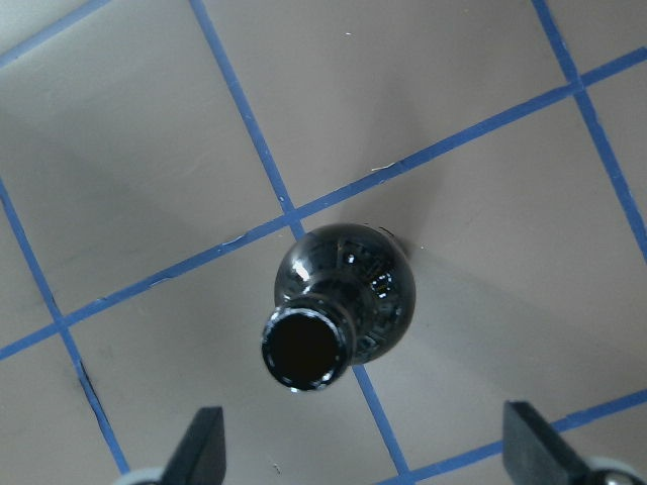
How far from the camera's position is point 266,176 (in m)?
0.391

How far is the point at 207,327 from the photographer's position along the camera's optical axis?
408mm

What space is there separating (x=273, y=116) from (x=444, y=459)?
0.317 m

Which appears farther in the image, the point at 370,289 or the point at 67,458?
the point at 67,458

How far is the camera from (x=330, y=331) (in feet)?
0.459

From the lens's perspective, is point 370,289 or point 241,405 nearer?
point 370,289

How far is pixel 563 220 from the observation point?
14.09 inches

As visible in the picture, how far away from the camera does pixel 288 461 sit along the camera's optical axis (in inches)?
15.98

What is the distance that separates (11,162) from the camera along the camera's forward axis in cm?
42.7

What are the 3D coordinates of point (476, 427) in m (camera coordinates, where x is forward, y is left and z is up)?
(0.379, -0.120, -0.153)

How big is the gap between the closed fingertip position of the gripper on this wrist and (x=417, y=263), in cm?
22.9

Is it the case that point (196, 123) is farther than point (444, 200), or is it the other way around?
point (196, 123)

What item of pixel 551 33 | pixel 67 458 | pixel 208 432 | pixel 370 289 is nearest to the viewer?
pixel 208 432

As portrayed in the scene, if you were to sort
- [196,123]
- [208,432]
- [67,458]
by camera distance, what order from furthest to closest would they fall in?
[67,458], [196,123], [208,432]

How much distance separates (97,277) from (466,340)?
1.071ft

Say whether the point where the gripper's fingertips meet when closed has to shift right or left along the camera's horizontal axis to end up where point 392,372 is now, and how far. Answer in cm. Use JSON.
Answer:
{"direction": "right", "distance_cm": 4.2}

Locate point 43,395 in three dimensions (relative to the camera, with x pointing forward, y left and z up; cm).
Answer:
(43.8, 26.9, -14.8)

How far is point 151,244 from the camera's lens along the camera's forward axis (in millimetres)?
411

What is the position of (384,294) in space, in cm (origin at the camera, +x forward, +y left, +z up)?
(21.7, -2.6, -2.6)

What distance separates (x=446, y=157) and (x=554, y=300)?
5.51 inches

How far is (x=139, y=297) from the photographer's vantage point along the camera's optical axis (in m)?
0.417

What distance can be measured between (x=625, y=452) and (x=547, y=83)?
11.52 inches

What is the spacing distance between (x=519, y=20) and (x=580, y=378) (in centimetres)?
28.0

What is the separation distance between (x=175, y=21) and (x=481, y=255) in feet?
1.048

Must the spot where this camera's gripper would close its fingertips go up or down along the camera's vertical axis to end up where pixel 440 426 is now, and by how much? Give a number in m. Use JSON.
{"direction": "down", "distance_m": 0.094}

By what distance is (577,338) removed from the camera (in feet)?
1.188

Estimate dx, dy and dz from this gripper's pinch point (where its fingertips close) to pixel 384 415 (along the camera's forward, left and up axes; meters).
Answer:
(0.230, -0.035, -0.087)
